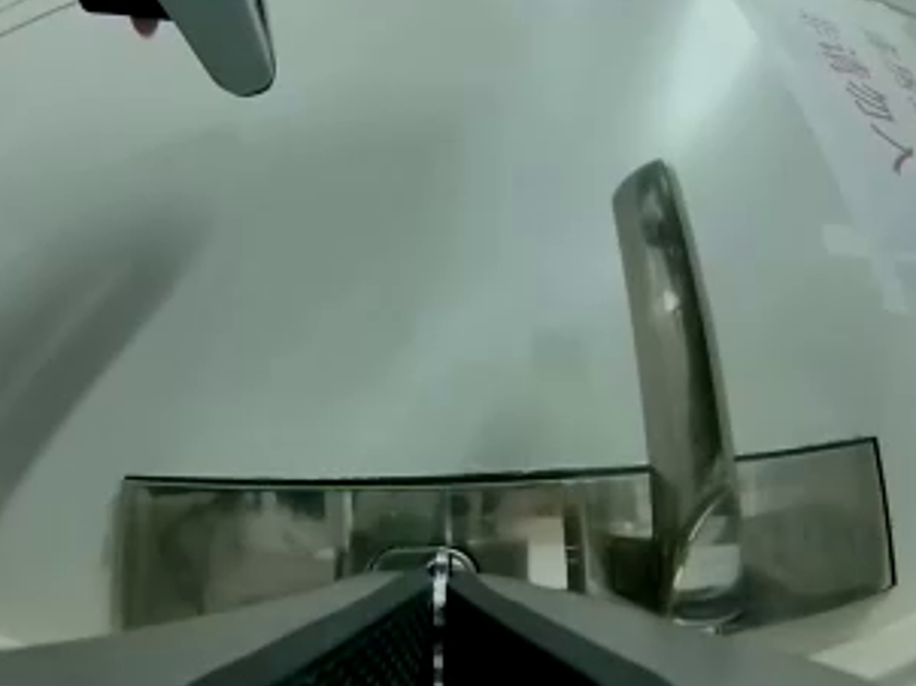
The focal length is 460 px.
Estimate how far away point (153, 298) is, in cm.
19.5
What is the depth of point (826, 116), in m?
0.24
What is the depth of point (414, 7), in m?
0.27
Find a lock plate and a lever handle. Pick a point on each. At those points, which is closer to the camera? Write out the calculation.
Lock plate: at (222, 547), depth: about 15.6 cm
Lever handle: at (662, 341), depth: about 11.8 cm
Depths: 11.8 < 15.6
Answer: lever handle
